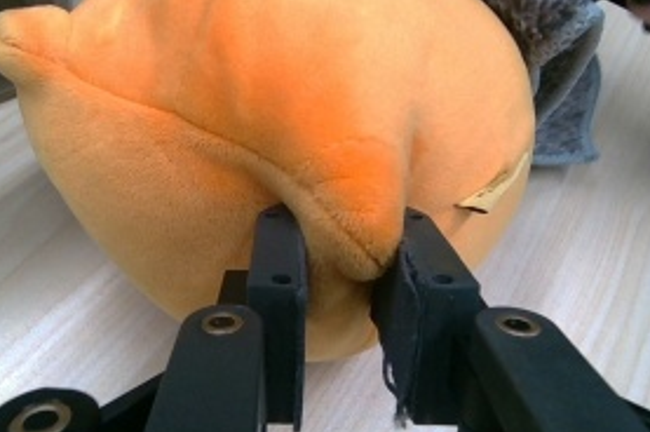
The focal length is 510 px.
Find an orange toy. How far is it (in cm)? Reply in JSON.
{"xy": [268, 92], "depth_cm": 11.5}
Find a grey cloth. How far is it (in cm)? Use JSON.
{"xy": [552, 19], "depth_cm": 16.3}
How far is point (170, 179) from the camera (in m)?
0.107
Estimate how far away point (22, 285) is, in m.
0.165
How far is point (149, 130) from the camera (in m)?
0.107
